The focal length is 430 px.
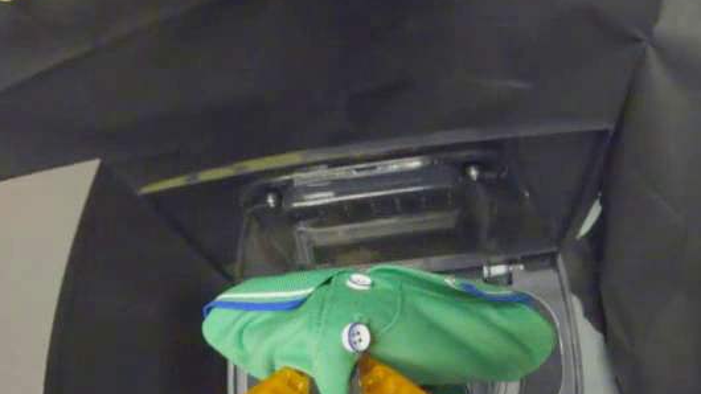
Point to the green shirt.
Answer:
(382, 329)

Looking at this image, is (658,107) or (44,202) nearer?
(44,202)

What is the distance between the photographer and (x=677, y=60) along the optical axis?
0.436 m

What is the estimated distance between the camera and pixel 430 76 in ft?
2.430

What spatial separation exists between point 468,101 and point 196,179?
2.107 feet

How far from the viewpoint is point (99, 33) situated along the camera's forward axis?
0.519m

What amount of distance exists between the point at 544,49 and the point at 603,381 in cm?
86.4

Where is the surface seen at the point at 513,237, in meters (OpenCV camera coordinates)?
(0.149, 0.042, 0.369)

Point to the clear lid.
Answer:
[394,205]

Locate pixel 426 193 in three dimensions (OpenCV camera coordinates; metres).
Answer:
(0.054, -0.003, 0.299)

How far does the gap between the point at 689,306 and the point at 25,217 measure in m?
0.915

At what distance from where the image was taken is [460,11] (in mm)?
609

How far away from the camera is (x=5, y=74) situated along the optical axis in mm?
528

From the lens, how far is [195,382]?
393 mm

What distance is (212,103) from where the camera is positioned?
0.726 meters

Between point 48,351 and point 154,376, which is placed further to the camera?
point 154,376

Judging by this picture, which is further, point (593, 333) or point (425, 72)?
point (593, 333)

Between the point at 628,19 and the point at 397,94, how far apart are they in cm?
45.3

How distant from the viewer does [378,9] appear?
0.596m
